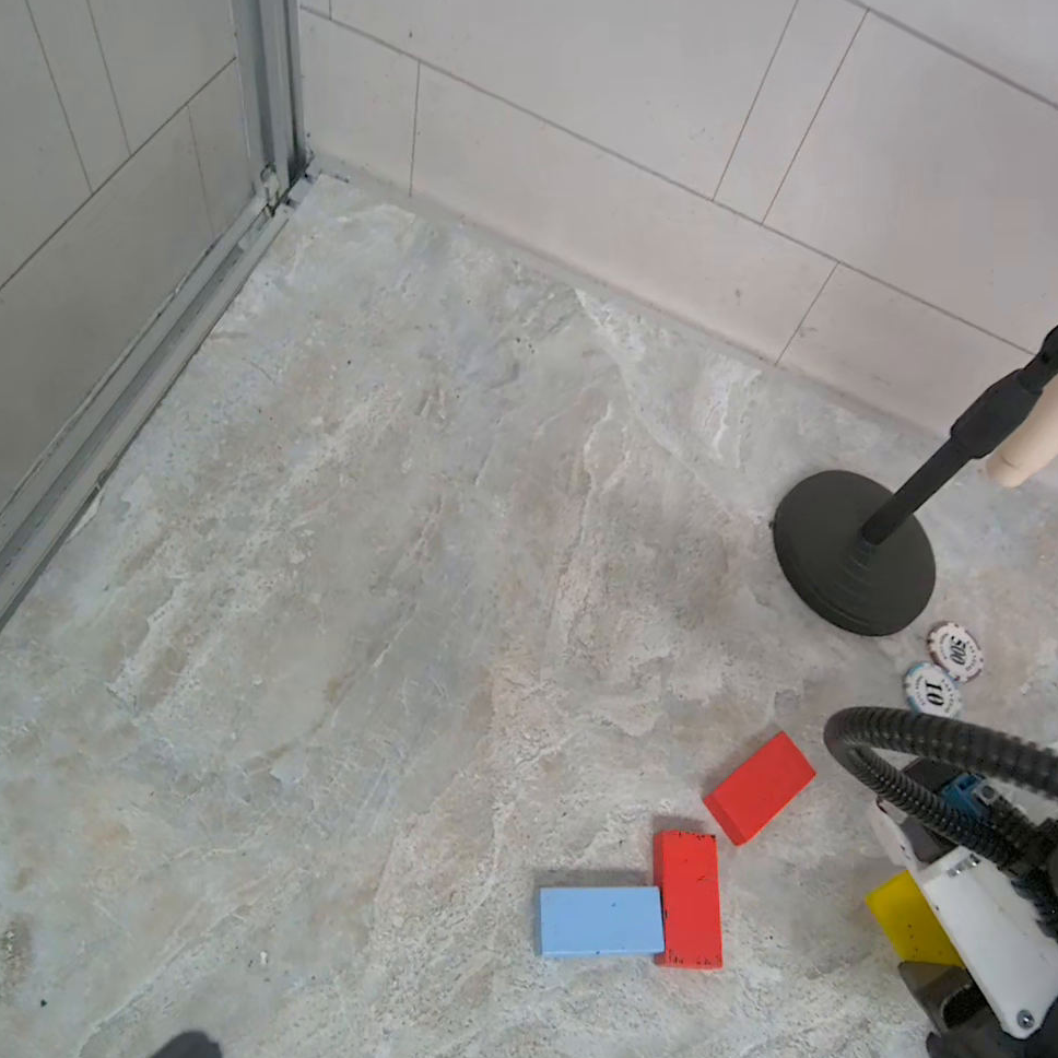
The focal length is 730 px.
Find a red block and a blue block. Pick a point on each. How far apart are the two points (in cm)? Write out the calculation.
Red block: at (773, 774), depth ≈ 38.8 cm
Blue block: at (604, 919), depth ≈ 33.6 cm
Offset across the image ≈ 10.5 cm
Depth offset = 38.8 - 33.6 = 5.2 cm
Distance = √(offset across the image² + depth offset²) = √(10.5² + 5.2²) = 11.7 cm
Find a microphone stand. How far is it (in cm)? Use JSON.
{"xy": [853, 541], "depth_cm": 46.7}
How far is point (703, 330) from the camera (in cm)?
55.3
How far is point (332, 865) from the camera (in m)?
0.331
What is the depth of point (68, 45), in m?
0.343
